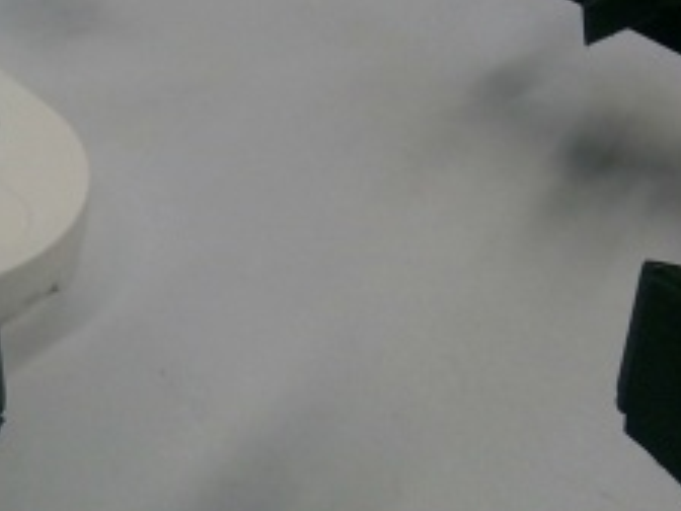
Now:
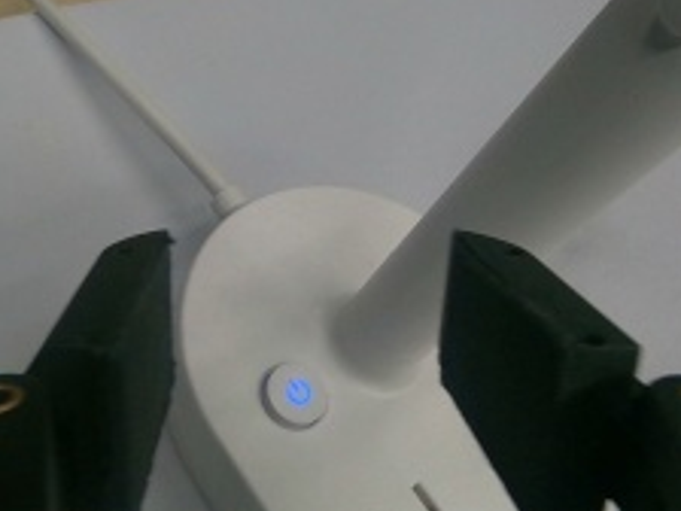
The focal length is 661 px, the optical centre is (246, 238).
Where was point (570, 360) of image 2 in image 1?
on the gripper
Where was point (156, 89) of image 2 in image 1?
out of view
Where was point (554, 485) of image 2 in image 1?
on the gripper
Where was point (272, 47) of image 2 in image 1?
out of view
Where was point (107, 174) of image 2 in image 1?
out of view
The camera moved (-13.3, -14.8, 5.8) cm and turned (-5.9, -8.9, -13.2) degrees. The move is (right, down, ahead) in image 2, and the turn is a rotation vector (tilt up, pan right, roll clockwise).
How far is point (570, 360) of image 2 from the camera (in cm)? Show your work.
Match in image 1: it moves with the camera, so can't triangulate
Depth ~ 6.9 cm
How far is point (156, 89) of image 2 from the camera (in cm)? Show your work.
Match in image 1: out of view, so can't triangulate
Depth ~ 23.9 cm
